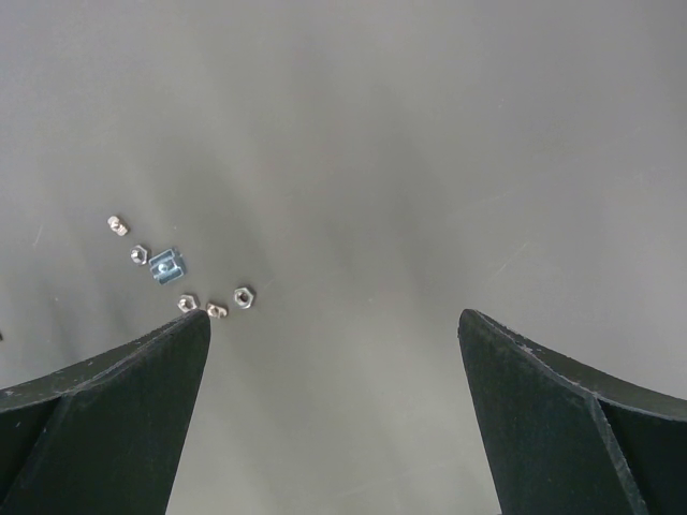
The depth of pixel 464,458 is 26.0 cm.
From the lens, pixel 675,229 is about 22.0 cm away.
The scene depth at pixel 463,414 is 25.6 cm.
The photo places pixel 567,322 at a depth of 23.8 cm.
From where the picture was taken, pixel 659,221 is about 22.2 cm away.
